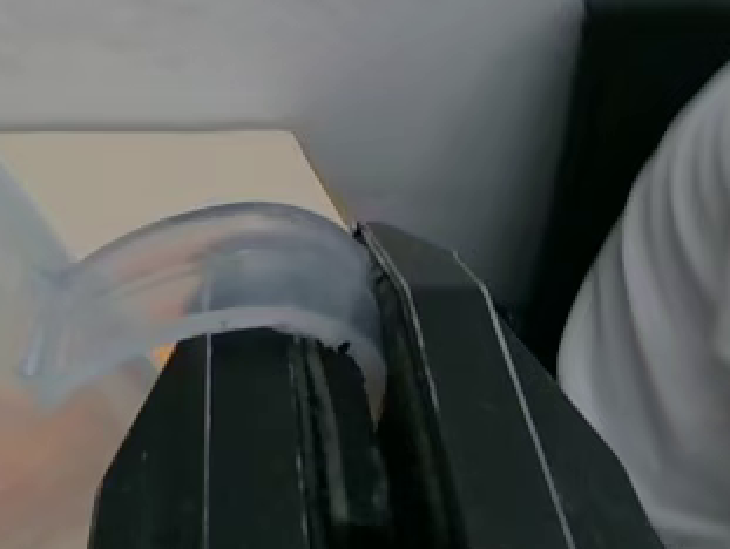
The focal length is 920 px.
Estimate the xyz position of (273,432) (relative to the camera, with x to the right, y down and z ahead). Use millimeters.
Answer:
(-7, 11, 65)

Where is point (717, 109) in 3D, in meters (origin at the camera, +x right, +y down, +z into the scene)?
(0.230, -0.110, 0.627)

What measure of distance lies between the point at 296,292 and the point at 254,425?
1.6 cm

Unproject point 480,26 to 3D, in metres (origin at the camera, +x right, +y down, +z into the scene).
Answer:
(0.094, -0.204, 0.757)

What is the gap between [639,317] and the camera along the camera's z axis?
647 millimetres

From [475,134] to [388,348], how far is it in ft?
2.484

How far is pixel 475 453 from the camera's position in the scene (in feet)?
0.214

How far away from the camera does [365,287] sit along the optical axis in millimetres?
82

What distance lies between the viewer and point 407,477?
2.68 inches

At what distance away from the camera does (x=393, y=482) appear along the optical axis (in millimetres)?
70

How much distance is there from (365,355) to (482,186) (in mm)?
788

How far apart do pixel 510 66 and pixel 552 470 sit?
0.758 m

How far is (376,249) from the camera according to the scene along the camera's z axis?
85 millimetres

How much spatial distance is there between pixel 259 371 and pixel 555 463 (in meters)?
0.022

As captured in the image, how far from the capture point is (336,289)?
8.0 centimetres

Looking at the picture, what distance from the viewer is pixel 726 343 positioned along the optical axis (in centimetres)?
55.9

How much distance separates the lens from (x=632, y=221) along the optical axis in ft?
2.265
